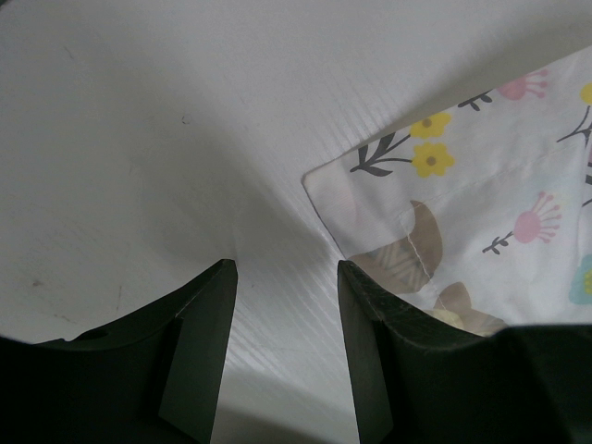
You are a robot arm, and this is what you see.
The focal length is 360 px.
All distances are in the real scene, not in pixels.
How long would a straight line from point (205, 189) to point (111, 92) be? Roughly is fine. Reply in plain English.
The 3D distance between point (205, 189) and point (111, 92) comes to 5 centimeters.
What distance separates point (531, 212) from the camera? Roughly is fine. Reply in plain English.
Relative to the camera, point (531, 212) sits at a depth of 17 centimeters.
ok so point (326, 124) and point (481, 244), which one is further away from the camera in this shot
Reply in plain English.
Depth comparison of point (326, 124) and point (481, 244): the farther is point (481, 244).
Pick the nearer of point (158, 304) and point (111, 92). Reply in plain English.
The nearer to the camera, of point (158, 304) and point (111, 92), is point (158, 304).
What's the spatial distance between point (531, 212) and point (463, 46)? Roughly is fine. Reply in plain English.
Point (531, 212) and point (463, 46) are 8 centimeters apart.
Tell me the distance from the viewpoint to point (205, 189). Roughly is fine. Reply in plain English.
Point (205, 189) is at a depth of 14 centimeters.
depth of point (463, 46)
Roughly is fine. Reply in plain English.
From where the picture was taken, point (463, 46) is about 14 centimeters away.
